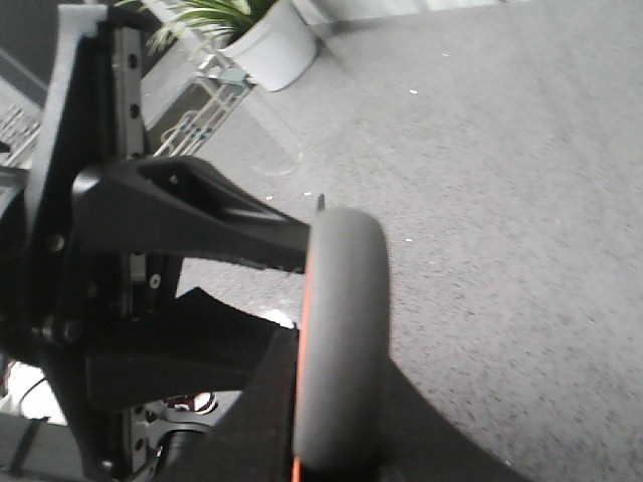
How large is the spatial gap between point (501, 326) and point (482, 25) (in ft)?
1.578

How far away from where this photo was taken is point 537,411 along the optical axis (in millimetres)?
334

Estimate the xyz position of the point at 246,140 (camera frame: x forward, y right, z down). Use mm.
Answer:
(974, -156, -179)

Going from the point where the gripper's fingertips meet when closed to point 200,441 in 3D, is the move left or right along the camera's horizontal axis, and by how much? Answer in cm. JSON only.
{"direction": "left", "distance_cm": 1.9}

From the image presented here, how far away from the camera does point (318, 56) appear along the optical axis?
1020mm

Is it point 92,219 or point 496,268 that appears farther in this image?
point 496,268

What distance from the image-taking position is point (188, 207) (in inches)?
6.01

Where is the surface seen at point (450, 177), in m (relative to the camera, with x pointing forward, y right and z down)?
(0.536, 0.136, -0.058)

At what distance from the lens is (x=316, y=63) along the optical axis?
1.004 metres

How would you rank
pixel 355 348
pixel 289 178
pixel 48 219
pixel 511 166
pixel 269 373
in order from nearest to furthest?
pixel 355 348
pixel 269 373
pixel 48 219
pixel 511 166
pixel 289 178

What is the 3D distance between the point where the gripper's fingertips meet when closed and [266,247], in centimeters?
5.0

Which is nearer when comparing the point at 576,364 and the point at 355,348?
the point at 355,348

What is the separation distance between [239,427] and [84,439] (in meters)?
0.153

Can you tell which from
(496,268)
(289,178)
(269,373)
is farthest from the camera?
(289,178)

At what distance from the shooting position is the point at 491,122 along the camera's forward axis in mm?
552

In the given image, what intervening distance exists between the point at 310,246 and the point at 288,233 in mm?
91

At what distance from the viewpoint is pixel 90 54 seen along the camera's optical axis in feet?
0.497

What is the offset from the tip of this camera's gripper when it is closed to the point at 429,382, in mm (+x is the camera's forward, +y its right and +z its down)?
(277, 82, 89)

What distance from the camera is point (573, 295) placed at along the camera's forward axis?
0.369m

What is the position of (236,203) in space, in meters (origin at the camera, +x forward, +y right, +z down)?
(0.166, -0.030, -0.009)

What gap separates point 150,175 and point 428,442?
119mm

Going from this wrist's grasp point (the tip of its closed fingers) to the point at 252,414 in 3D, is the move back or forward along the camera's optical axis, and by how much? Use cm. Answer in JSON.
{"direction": "back", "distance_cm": 3.9}

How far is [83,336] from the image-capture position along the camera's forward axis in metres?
0.167

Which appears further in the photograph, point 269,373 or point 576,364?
point 576,364

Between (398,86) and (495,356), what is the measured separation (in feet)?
1.552

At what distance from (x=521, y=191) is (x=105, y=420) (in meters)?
0.396

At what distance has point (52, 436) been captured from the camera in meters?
0.312
